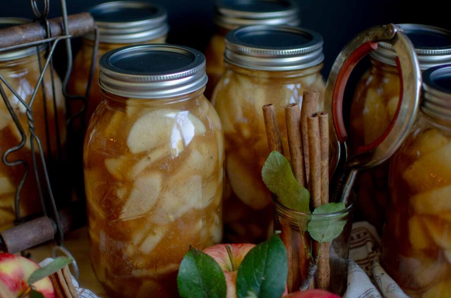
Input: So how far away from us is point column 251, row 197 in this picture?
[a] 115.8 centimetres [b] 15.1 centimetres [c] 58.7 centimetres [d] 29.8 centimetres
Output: [c] 58.7 centimetres
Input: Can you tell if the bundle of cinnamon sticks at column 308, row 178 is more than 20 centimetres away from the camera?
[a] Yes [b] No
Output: [a] Yes
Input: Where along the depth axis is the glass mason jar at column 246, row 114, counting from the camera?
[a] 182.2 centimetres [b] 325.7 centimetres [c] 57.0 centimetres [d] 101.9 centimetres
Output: [c] 57.0 centimetres
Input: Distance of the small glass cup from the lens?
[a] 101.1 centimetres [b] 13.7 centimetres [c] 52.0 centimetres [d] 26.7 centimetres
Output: [c] 52.0 centimetres
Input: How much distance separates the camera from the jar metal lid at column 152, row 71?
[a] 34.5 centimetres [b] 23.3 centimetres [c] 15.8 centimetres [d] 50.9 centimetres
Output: [d] 50.9 centimetres
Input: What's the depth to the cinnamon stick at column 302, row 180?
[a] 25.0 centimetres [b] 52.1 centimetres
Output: [b] 52.1 centimetres
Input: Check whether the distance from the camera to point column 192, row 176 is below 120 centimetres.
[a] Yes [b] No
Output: [a] Yes
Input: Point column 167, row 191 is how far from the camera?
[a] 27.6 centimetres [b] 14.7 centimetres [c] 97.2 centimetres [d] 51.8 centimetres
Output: [d] 51.8 centimetres
